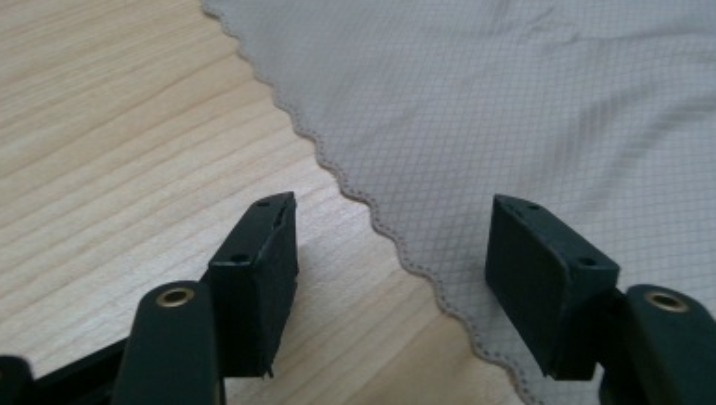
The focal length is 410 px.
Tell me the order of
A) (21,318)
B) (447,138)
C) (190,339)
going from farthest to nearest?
1. (447,138)
2. (21,318)
3. (190,339)

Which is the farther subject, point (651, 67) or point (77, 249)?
point (651, 67)

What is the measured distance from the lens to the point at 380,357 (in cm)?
9.9

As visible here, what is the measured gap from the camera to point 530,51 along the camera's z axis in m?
0.153

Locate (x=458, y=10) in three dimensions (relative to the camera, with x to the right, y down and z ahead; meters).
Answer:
(0.041, -0.078, 0.164)

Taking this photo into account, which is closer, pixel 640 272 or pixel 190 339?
pixel 190 339

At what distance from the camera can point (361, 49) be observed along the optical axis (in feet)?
0.493

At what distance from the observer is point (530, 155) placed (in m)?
0.129

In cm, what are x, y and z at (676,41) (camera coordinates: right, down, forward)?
(12.3, -6.3, 15.7)

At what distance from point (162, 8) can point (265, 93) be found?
0.063 meters

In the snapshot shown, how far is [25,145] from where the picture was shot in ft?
0.408

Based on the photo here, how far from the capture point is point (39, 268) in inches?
4.17

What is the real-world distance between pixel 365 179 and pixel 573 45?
10.1 cm

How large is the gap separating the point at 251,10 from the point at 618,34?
14.5cm

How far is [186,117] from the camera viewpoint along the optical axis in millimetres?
132

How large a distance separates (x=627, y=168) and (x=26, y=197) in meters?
0.183

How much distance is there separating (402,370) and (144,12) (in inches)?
6.33

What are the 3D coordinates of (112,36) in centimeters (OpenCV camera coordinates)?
(-9.2, -6.3, 14.9)

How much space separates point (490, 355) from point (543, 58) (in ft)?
0.364

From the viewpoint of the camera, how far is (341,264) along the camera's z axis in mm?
110

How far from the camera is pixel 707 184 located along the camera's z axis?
0.415 feet

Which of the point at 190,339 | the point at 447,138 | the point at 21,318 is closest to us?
the point at 190,339

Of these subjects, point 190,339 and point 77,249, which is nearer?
point 190,339
